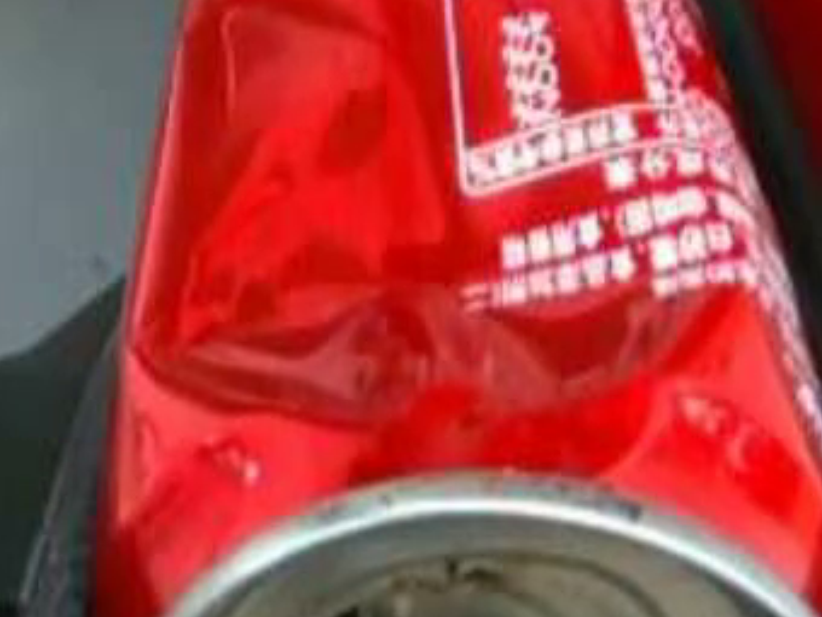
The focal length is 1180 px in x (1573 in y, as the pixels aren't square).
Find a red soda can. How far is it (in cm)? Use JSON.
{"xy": [477, 608], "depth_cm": 8.3}
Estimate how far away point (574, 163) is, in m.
0.091
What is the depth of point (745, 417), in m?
0.082
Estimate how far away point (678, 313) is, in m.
0.084
